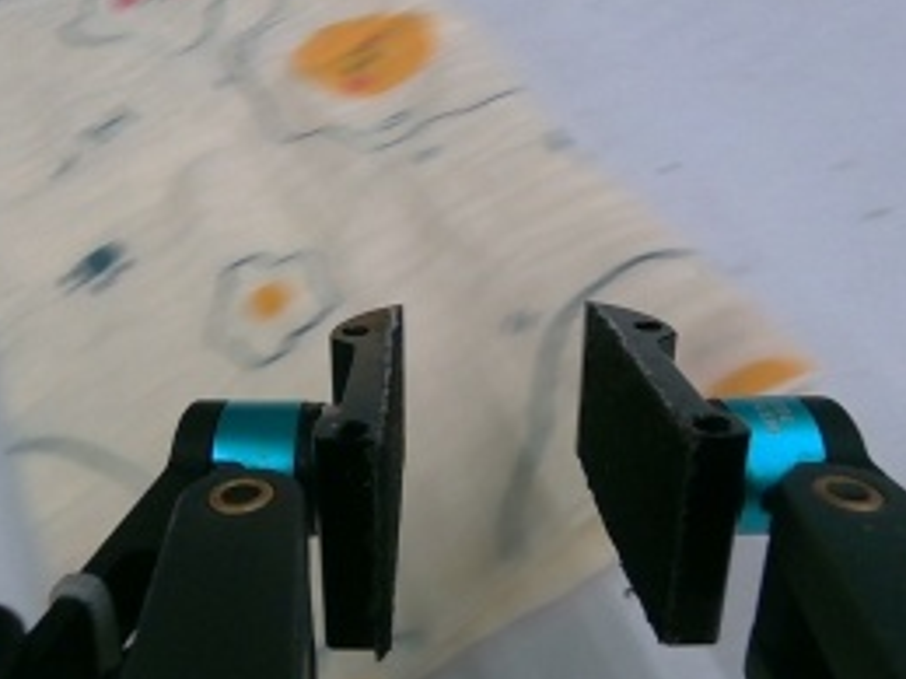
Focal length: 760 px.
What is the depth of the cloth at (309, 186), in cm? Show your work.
Real span ~ 16.5 cm
Endpoints: (18, 475), (473, 24)
Span in pixels = sqrt((473 - 18)**2 + (475 - 24)**2) = 641 px
Distance from the camera = focal length * real span / span in pixels = 760 * 16.5 / 641 = 19.6 cm
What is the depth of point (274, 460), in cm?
7.8
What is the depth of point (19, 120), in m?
0.228
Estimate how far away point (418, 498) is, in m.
0.146
